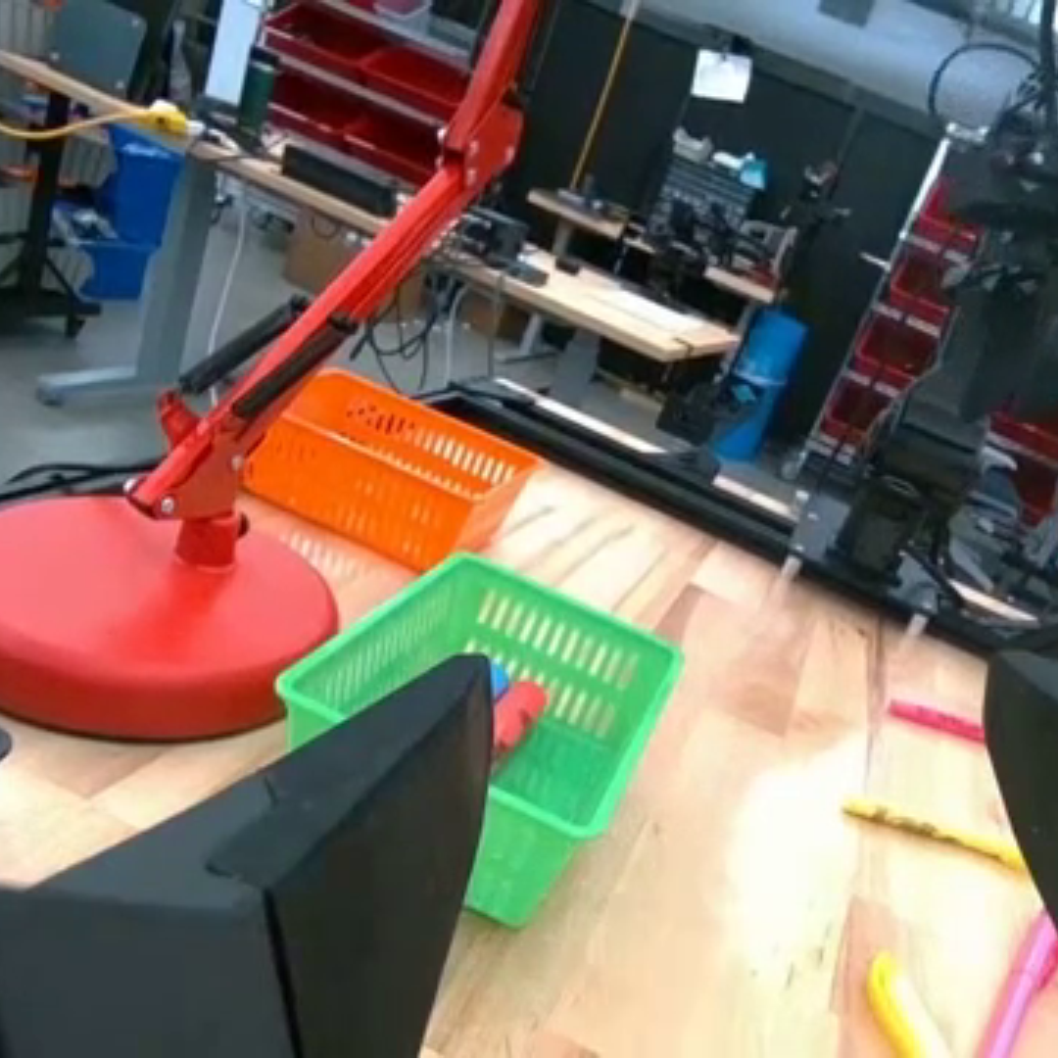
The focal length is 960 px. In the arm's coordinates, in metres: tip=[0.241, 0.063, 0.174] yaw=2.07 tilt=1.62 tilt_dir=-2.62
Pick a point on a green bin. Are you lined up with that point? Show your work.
Green bin: at (468, 612)
Going straight down, the gripper lands: below the picture
Error right in the picture: about -0.053 m
Error up in the picture: about 0.308 m
Picture right, in the arm's axes = (cos(yaw), sin(yaw)) = (cos(2.07), sin(2.07)) = (-0.479, 0.878)
Picture up, in the arm's axes = (-sin(yaw), cos(yaw)) = (-0.878, -0.479)
Move = error right * picture right + error up * picture up = -0.053 * (-0.479, 0.878) + 0.308 * (-0.878, -0.479) = (-0.245, -0.194) m
Goal = tip + move = (0.241, 0.063) + (-0.245, -0.194) = (-0.004, -0.131) m
Distance to move = sqrt((-0.245)^2 + (-0.194)^2) = 0.313 m
Lined up (within 0.02 m)? 0.313 >= 0.02, so no
